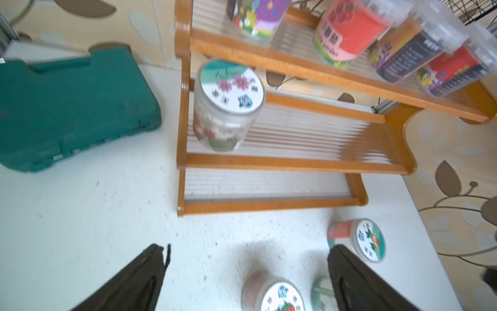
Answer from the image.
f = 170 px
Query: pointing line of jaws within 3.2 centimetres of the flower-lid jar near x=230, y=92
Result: no
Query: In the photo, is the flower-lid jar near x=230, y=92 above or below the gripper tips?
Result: above
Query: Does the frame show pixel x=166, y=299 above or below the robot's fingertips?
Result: below
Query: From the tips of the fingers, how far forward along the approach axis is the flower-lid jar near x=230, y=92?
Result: 141 millimetres
